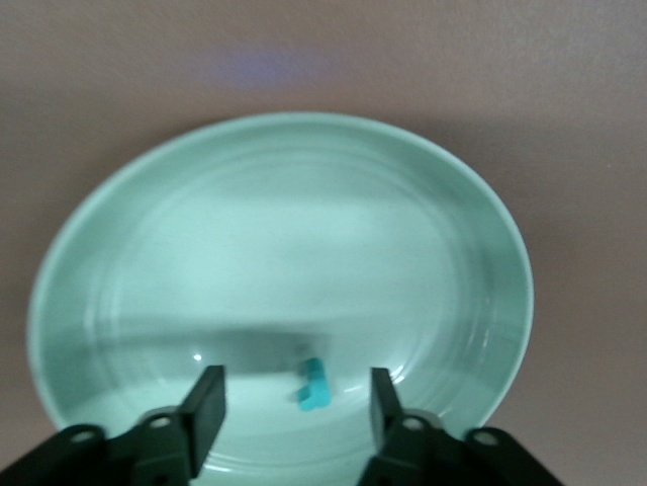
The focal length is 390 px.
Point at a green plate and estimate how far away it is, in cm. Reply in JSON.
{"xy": [266, 243], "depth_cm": 16.0}
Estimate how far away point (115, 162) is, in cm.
14.2
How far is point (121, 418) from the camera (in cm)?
17.2
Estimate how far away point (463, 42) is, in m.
0.145
